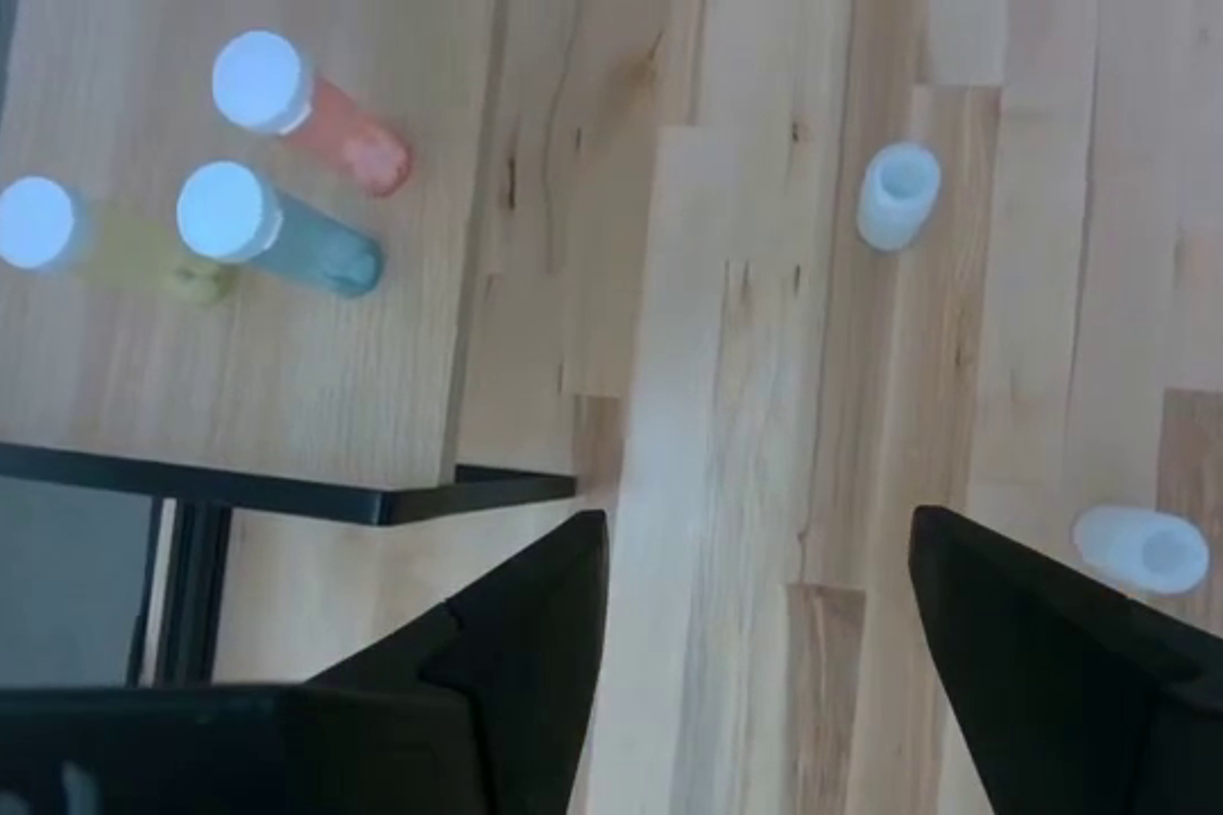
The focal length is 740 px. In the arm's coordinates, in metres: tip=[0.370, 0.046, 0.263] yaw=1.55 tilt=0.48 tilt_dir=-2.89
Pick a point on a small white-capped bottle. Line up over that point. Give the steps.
Small white-capped bottle: at (66, 236)
Going straight down, the gripper lands at: (789, 509)
Error right in the image ≈ -0.196 m
Error up in the image ≈ 0.081 m
Image right, in the arm's axes = (cos(yaw), sin(yaw)) = (cos(1.55), sin(1.55)) = (0.021, 1.000)
Image up, in the arm's axes = (-sin(yaw), cos(yaw)) = (-1.000, 0.021)
Move = error right · image right + error up · image up = -0.196 · (0.021, 1.000) + 0.081 · (-1.000, 0.021) = (-0.085, -0.194) m
New position = tip + move = (0.370, 0.046) + (-0.085, -0.194) = (0.285, -0.148) m
Length of the move = √((-0.085)² + (-0.194)²) = 0.212 m
Already lined up (within 0.02 m)? 0.212 ≥ 0.02, so no
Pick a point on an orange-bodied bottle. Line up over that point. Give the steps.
Orange-bodied bottle: at (279, 100)
Going straight down, the gripper lands at: (789, 509)
Error right in the image ≈ -0.130 m
Error up in the image ≈ 0.114 m
Image right, in the arm's axes = (cos(yaw), sin(yaw)) = (cos(1.55), sin(1.55)) = (0.021, 1.000)
Image up, in the arm's axes = (-sin(yaw), cos(yaw)) = (-1.000, 0.021)
Move = error right · image right + error up · image up = -0.130 · (0.021, 1.000) + 0.114 · (-1.000, 0.021) = (-0.117, -0.128) m
New position = tip + move = (0.370, 0.046) + (-0.117, -0.128) = (0.253, -0.082) m
Length of the move = √((-0.117)² + (-0.128)²) = 0.173 m
Already lined up (within 0.02 m)? 0.173 ≥ 0.02, so no
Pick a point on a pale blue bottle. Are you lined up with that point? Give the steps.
Pale blue bottle: at (247, 225)
Going straight down, the gripper lands at: (789, 509)
Error right in the image ≈ -0.140 m
Error up in the image ≈ 0.081 m
Image right, in the arm's axes = (cos(yaw), sin(yaw)) = (cos(1.55), sin(1.55)) = (0.021, 1.000)
Image up, in the arm's axes = (-sin(yaw), cos(yaw)) = (-1.000, 0.021)
Move = error right · image right + error up · image up = -0.140 · (0.021, 1.000) + 0.081 · (-1.000, 0.021) = (-0.084, -0.138) m
New position = tip + move = (0.370, 0.046) + (-0.084, -0.138) = (0.286, -0.092) m
Length of the move = √((-0.084)² + (-0.138)²) = 0.162 m
Lined up (within 0.02 m)? 0.162 ≥ 0.02, so no
